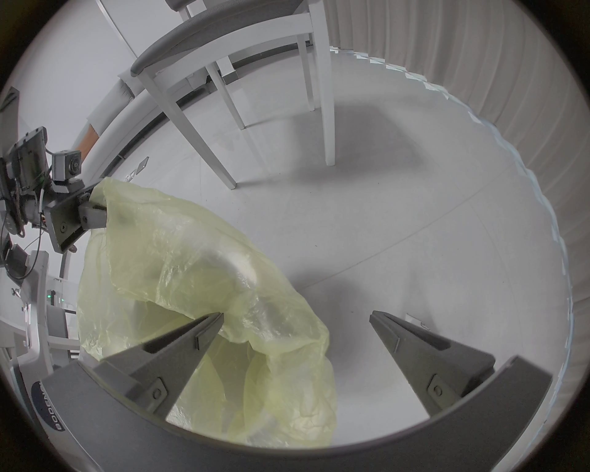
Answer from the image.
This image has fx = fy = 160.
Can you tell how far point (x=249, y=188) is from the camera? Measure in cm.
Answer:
roughly 49 cm
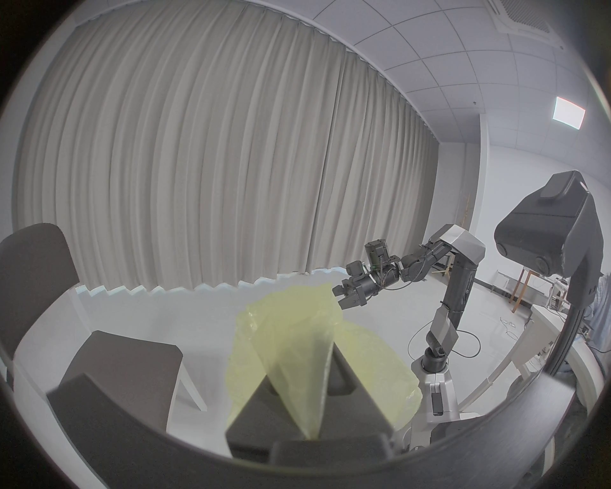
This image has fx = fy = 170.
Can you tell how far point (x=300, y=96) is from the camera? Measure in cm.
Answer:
roughly 120 cm
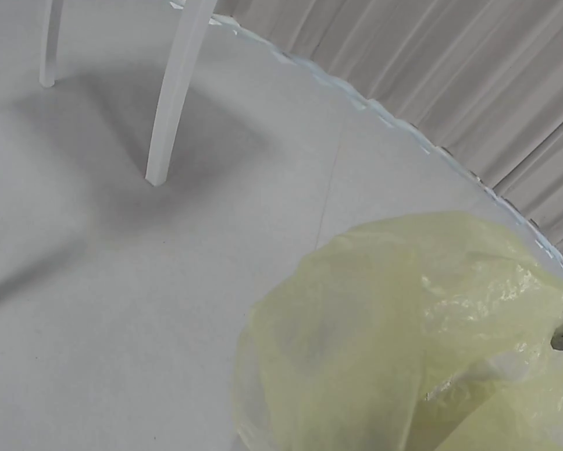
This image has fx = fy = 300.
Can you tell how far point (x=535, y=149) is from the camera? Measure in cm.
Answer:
roughly 116 cm
